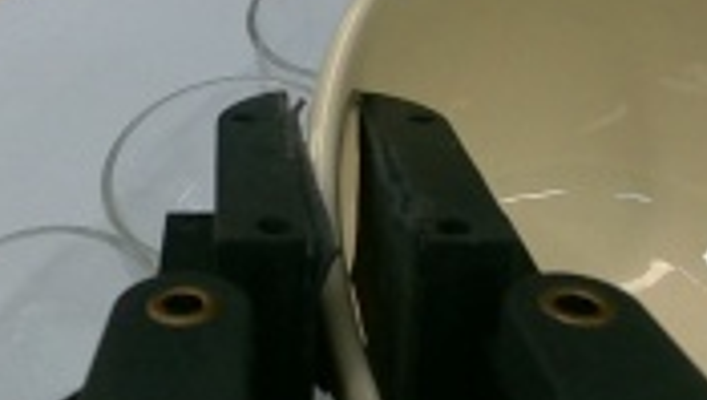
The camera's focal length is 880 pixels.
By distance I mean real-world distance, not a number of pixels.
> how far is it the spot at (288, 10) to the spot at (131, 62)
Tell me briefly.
Roughly 134 millimeters in a straight line.
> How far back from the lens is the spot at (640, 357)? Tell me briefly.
Close to 67 millimeters.
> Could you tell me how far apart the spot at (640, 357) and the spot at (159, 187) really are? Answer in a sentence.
My estimate is 211 millimeters.
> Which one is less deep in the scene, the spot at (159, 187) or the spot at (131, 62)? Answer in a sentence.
That's the spot at (159, 187).
